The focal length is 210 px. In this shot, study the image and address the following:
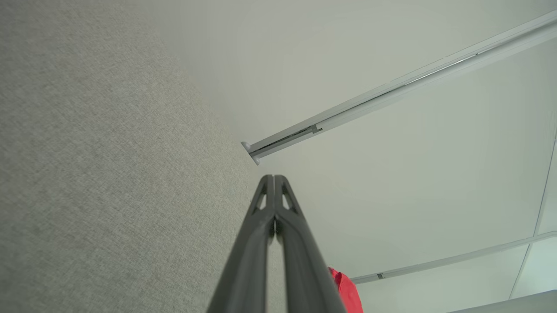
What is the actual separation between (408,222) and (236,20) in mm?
1074

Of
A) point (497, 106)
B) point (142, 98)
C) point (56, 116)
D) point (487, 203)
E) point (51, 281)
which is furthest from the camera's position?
point (487, 203)

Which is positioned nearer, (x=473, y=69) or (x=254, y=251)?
(x=254, y=251)

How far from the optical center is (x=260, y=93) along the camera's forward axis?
2.232 ft

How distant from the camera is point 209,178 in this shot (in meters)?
0.273

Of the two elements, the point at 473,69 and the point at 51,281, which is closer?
the point at 51,281

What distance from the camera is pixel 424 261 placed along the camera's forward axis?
1176 millimetres

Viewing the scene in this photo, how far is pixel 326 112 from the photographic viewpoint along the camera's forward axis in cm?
71.2

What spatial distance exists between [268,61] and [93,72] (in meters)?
0.516

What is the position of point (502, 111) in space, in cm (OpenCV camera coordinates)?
(75.1, -18.3, 68.3)

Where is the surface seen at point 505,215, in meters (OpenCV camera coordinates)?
(1.071, 0.237, 0.961)

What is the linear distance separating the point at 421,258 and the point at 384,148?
80.6 cm

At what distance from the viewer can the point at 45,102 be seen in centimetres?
13.9

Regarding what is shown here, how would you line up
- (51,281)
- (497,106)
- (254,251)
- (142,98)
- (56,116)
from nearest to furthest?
(254,251), (51,281), (56,116), (142,98), (497,106)

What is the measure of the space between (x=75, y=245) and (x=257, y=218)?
13.3 cm

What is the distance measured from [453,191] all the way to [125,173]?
3.702 ft

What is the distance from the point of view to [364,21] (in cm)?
56.2

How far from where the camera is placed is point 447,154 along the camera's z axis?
78.9cm

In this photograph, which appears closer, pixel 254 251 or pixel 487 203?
pixel 254 251

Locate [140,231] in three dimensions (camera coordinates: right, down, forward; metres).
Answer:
(-0.111, 0.052, 0.166)

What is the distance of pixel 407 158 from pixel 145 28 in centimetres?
86.2

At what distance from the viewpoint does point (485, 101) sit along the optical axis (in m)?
0.669

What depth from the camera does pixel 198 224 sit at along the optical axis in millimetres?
223
